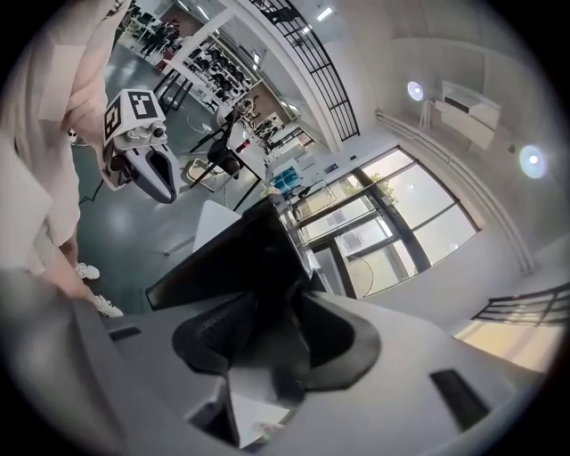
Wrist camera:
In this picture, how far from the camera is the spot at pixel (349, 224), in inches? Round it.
134 in
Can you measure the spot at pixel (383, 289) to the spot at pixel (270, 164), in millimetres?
5919 mm
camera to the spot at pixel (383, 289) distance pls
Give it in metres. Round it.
2.27 m
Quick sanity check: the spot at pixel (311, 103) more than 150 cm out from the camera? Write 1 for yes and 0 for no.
1
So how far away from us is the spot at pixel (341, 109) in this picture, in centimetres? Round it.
335 cm
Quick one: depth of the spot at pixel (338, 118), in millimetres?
3613 mm
